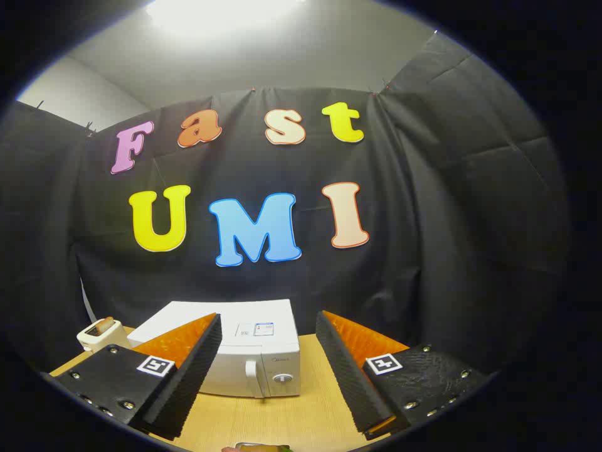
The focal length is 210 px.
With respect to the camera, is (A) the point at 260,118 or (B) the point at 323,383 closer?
(B) the point at 323,383

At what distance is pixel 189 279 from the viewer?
0.698 m

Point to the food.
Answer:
[256, 447]

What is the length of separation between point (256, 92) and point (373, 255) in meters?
1.089

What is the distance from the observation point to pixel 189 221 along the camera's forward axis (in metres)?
0.726

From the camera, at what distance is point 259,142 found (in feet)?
2.684

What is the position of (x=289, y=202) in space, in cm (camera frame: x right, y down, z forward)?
(-4.4, -10.6, 80.0)

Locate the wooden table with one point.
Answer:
(266, 420)

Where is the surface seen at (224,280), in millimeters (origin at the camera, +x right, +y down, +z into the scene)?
(-292, 243, 724)

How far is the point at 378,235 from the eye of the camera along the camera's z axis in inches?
32.34

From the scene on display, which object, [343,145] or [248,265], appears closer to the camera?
[248,265]

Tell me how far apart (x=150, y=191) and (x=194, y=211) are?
0.254m

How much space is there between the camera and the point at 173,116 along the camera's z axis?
767mm

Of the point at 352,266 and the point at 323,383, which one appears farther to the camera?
the point at 352,266

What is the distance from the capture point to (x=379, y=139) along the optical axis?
862 millimetres

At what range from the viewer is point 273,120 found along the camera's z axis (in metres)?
0.843

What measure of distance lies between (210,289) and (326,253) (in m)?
0.487

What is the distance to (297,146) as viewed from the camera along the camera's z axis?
2.768 ft

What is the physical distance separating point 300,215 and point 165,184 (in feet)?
1.963
